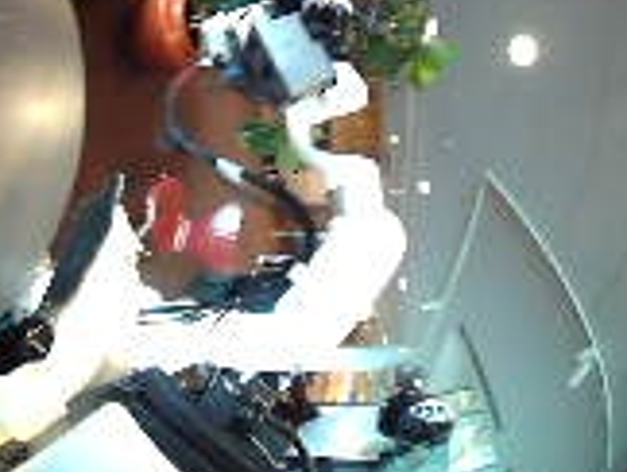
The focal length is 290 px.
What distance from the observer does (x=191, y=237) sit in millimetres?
1684

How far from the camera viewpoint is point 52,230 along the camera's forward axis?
0.43 metres

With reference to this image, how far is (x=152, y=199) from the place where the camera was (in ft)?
4.57

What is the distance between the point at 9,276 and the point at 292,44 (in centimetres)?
56.4

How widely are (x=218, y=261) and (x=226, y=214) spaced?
0.32 metres

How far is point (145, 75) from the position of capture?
1.68m

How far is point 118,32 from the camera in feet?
4.22

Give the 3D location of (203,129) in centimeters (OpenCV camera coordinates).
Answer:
(-117.8, -113.0, 289.4)

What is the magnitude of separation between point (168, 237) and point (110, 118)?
837mm

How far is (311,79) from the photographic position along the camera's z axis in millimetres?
194

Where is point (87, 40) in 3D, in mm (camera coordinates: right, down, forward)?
(-1236, -1036, 1039)

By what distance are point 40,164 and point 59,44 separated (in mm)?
265

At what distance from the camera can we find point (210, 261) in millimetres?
1599

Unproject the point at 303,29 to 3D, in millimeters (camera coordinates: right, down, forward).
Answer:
(1, -149, 183)

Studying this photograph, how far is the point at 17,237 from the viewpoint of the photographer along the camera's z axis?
0.35m

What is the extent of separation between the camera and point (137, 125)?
1.68m
